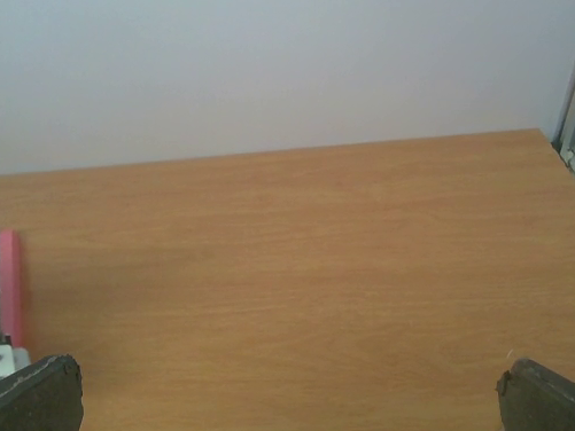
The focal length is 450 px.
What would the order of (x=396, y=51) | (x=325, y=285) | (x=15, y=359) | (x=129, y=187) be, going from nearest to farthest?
(x=15, y=359) < (x=325, y=285) < (x=396, y=51) < (x=129, y=187)

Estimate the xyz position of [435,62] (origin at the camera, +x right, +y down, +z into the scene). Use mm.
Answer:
(200, -206, 609)

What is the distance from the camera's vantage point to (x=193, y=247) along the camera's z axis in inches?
22.25

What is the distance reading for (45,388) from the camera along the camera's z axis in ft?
0.266

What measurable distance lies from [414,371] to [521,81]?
446mm

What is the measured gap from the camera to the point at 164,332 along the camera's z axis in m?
0.470

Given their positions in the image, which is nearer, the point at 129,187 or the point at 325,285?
the point at 325,285

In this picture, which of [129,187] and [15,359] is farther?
[129,187]

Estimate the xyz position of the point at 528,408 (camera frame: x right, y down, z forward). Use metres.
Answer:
(0.044, 0.036, 0.082)

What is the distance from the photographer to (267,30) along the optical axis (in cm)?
59.1

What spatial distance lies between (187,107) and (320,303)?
37.0 cm

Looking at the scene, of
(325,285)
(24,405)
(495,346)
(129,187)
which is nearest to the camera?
(24,405)

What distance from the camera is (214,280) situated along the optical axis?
1.695ft

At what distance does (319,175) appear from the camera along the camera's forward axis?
644 millimetres

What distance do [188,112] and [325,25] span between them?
0.235m

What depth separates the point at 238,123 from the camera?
68.5 centimetres

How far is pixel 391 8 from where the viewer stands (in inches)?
22.28

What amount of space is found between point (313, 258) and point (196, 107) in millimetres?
305

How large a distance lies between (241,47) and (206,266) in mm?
297

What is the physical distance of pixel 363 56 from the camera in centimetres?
60.9

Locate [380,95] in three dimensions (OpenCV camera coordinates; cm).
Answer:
(13.2, -17.1, 64.5)

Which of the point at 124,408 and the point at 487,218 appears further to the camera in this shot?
the point at 487,218

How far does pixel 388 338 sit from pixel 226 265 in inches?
8.12
